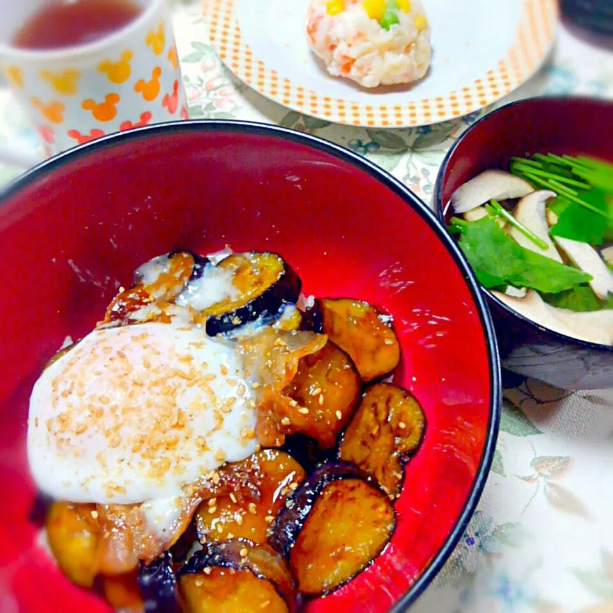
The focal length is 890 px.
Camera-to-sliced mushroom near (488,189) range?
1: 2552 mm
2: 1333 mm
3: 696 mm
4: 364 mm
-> 4
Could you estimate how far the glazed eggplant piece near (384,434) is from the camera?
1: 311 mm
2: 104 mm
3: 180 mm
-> 1
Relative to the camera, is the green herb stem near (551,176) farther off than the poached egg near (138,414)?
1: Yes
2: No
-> 1
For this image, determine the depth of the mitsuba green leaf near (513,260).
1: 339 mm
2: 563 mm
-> 1
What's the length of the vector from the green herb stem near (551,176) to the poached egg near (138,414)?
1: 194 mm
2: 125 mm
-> 1
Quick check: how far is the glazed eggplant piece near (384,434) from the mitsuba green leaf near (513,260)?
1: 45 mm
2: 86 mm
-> 2
